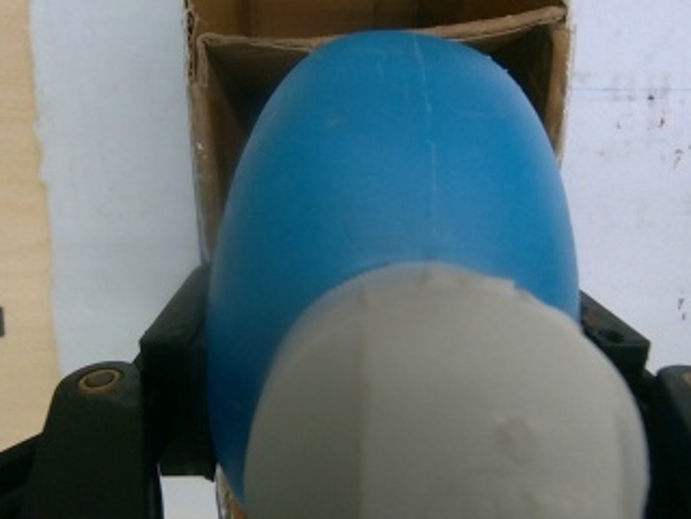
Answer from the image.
Q1. What is the depth value of point 122,260 (cm)? Number only.
A1. 29

Q2. If you measured from the camera, how much farther would point 180,55 be than point 80,435 (cm)? Number only.
A2. 20

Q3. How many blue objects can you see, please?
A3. Just one

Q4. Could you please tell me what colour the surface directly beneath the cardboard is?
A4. Mostly white

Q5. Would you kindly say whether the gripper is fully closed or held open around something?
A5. The gripper is held open, with its fingers on either side of an object.

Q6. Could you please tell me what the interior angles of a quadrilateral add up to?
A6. The interior angles of a quadrilateral add up to 360 degrees.

Q7. From the camera's point of view, is point 547,24 or point 55,329 farther away?
A7. point 55,329

Q8. Tell me the distance from the viewpoint to the bottle near 394,195. Use cm. Number only.
A8. 8

